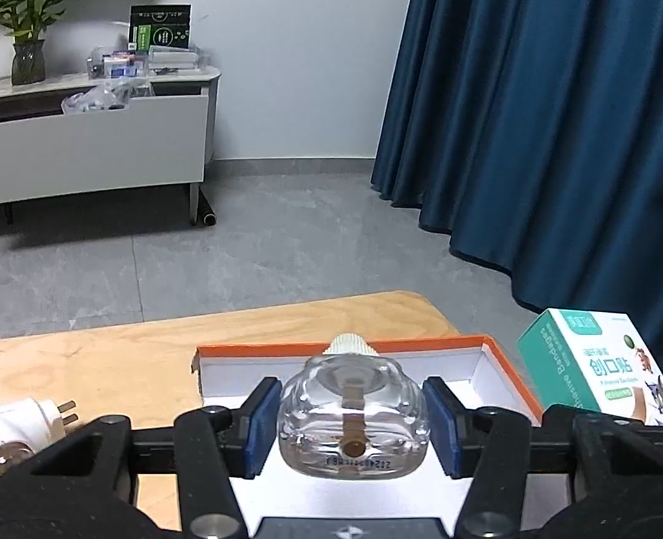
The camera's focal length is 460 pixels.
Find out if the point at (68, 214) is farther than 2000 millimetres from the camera no
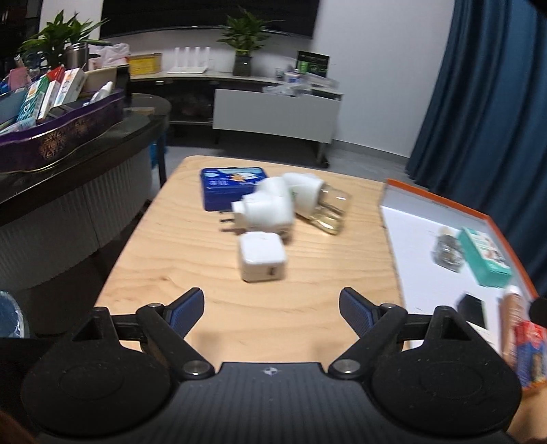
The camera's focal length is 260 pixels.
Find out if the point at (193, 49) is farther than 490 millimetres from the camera yes
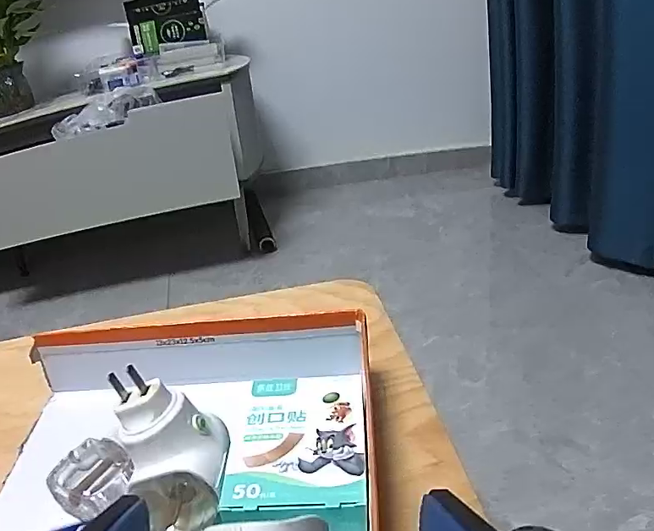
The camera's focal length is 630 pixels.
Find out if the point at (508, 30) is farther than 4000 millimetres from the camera no
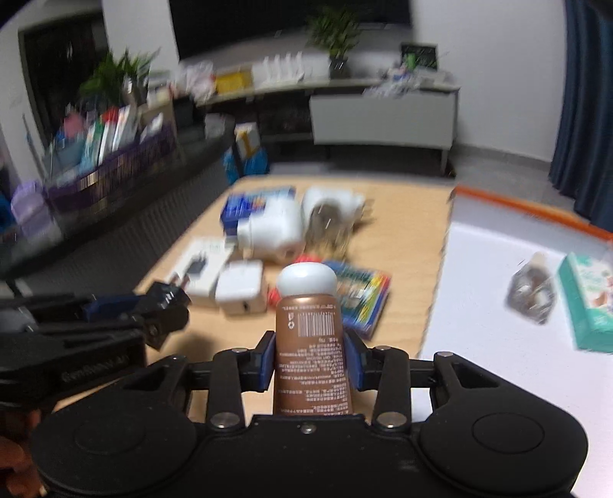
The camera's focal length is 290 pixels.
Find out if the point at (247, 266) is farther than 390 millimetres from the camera no
